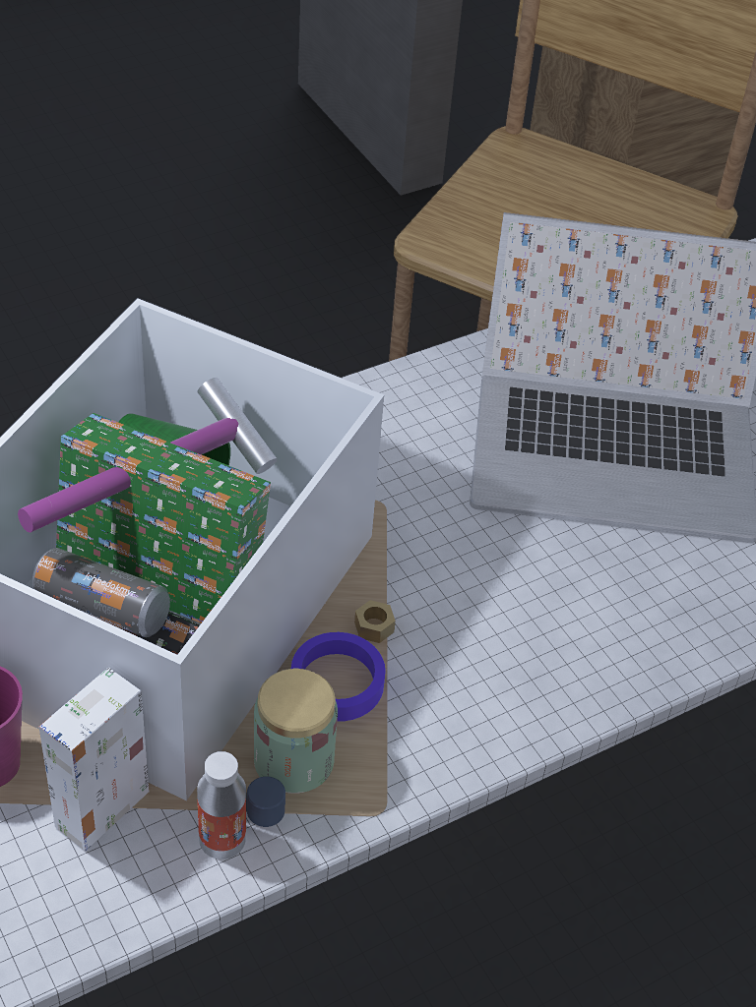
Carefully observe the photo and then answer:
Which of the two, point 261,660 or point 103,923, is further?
point 261,660

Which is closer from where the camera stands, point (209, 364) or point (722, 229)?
point (209, 364)

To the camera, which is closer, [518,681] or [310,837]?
[310,837]

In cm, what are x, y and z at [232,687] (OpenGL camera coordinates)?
(-14.2, -18.0, -156.7)

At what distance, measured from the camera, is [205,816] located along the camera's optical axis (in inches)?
58.36

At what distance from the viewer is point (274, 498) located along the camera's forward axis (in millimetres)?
1844

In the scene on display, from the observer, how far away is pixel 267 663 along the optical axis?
64.53 inches

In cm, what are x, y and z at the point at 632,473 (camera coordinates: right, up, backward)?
(30.1, 3.6, -190.0)

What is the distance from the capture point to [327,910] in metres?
2.205

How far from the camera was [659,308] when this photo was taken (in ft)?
6.403

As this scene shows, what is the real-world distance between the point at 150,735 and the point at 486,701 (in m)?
0.365

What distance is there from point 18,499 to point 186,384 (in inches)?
9.59

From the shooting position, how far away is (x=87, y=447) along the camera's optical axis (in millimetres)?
1601

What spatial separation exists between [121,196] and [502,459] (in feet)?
5.352

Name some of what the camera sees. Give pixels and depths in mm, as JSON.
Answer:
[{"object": "bottle", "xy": [221, 807], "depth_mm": 1464}, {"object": "cylinder", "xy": [266, 801], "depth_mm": 1533}]

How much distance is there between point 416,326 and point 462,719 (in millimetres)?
1503

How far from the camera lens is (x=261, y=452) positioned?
1.673 meters

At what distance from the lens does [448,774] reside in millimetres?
1610
